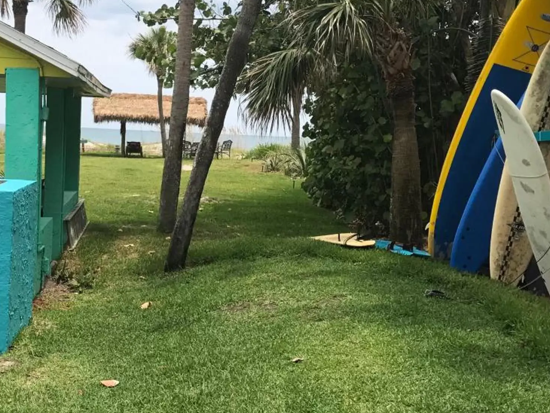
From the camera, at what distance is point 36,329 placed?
7.57m

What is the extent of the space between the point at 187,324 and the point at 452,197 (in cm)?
436

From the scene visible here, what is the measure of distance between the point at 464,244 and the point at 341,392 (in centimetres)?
490

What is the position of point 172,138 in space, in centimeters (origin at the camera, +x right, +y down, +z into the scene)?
(-179, -119, 1396)

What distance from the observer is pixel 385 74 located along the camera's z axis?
11.1 meters

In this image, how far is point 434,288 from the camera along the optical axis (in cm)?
827

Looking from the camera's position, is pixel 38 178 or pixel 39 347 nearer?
pixel 39 347

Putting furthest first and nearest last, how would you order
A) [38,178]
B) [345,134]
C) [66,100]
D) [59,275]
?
[345,134]
[66,100]
[59,275]
[38,178]

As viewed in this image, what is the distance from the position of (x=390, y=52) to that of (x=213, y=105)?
2519 millimetres

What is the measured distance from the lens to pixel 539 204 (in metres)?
8.05

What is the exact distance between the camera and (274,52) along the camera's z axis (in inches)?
537

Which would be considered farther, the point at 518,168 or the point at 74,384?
the point at 518,168

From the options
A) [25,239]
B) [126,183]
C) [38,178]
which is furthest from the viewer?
[126,183]

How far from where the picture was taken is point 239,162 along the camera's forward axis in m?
40.3

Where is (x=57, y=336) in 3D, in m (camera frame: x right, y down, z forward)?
(-2.00, 1.19, 7.32)

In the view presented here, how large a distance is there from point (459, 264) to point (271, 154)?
27139mm

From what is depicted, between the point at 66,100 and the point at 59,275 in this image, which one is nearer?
the point at 59,275

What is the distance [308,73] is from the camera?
12.0 meters

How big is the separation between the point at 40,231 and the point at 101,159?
97.3 ft

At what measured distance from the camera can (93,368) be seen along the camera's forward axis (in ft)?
20.8

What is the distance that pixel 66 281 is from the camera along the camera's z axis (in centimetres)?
1018

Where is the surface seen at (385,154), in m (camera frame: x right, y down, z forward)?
(1.94, -0.91, 14.28)

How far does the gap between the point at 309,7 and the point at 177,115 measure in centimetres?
370
